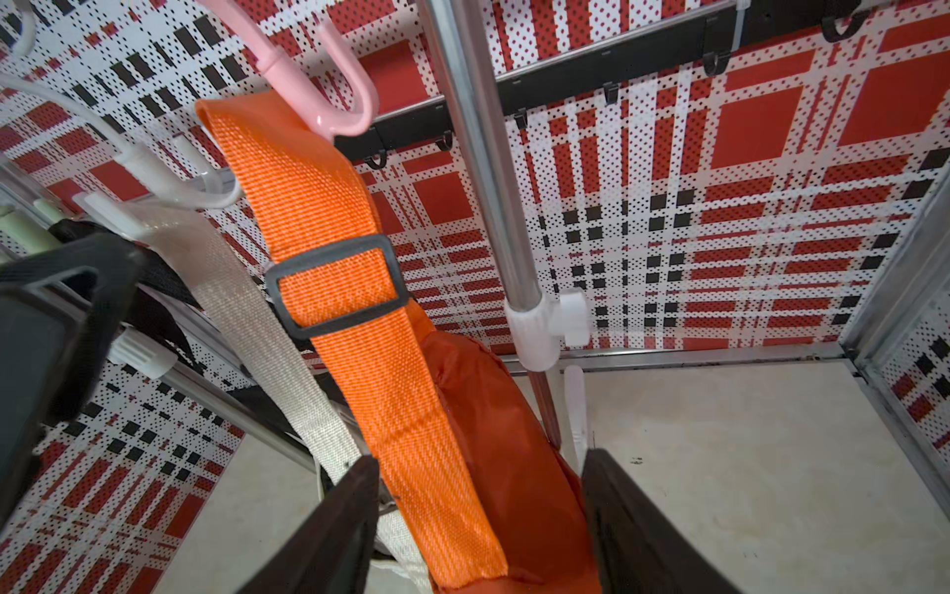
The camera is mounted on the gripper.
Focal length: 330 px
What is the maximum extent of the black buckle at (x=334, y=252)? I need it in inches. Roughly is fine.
2 inches.

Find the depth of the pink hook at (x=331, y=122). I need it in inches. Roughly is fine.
6 inches.

